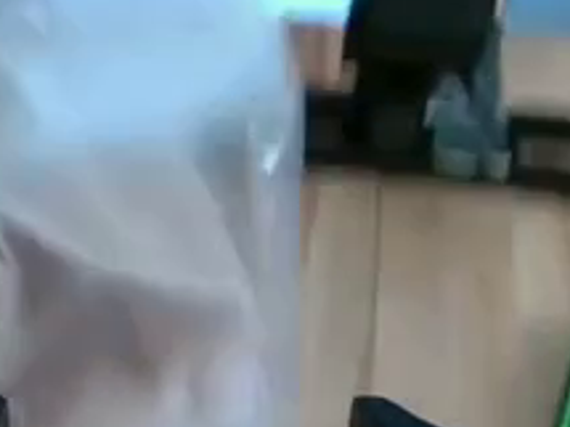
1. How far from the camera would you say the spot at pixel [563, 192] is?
About 66.0 cm.
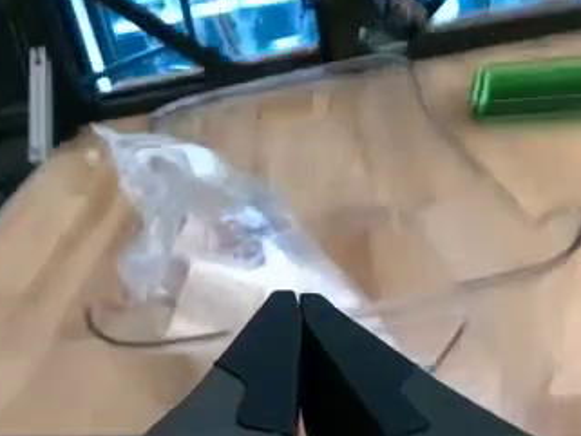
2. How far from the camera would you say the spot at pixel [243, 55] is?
About 73.6 cm.
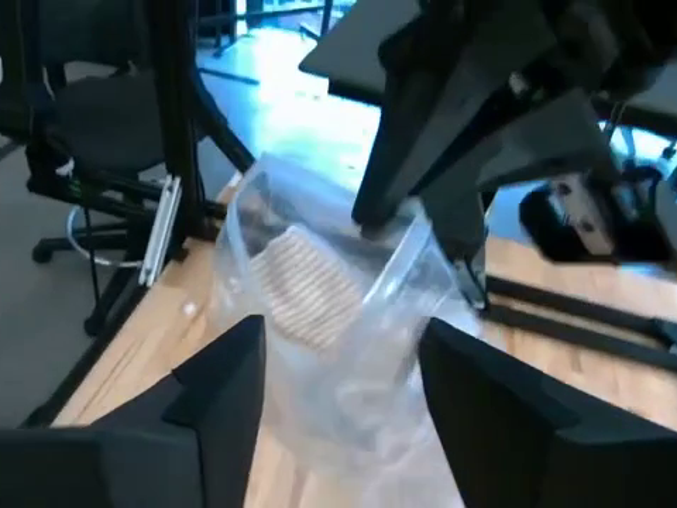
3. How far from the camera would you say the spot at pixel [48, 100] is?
About 61.4 cm.
